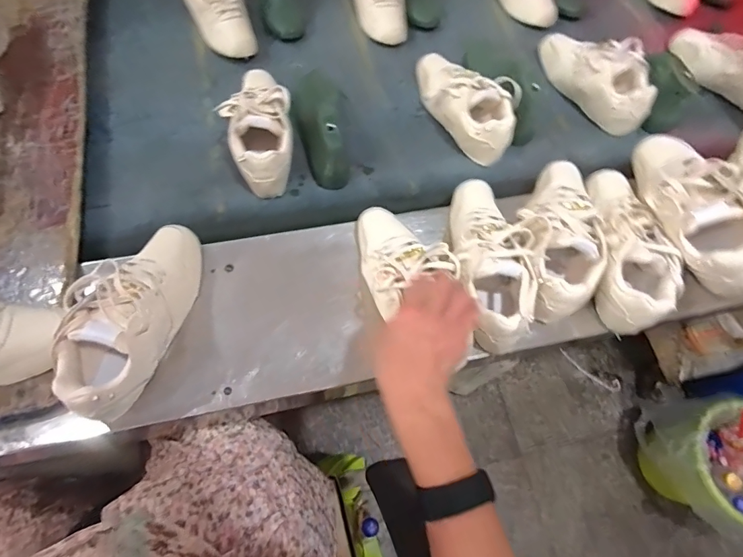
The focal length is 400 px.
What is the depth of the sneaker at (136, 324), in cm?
49.3
